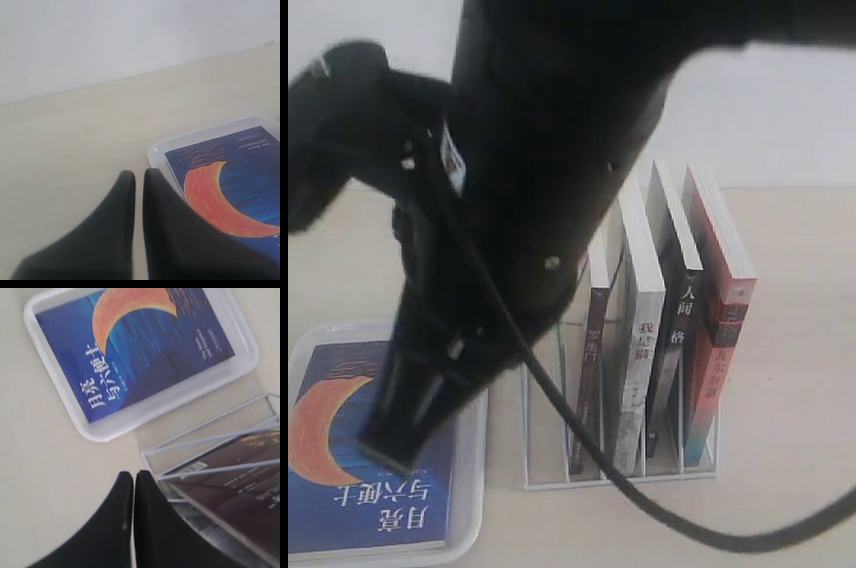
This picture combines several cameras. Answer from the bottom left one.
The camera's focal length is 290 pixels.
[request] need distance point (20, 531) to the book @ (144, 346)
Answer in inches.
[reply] 10.1 in
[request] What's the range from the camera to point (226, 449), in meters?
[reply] 0.359 m
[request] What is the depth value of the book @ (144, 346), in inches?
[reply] 13.9 in
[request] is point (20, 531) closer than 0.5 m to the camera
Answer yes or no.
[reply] yes
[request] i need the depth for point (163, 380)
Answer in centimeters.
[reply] 35.6 cm
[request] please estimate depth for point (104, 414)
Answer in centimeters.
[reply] 33.7 cm
